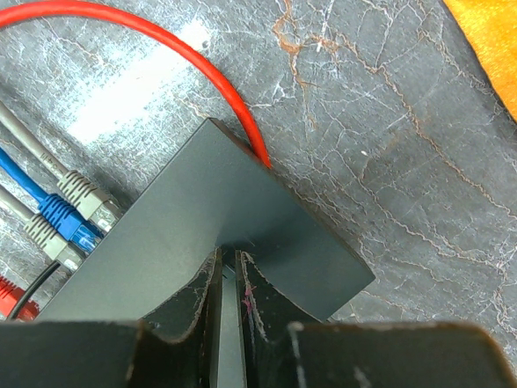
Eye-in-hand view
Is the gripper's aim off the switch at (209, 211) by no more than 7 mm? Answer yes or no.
No
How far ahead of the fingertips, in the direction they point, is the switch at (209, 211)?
1.4 cm from the fingertips.
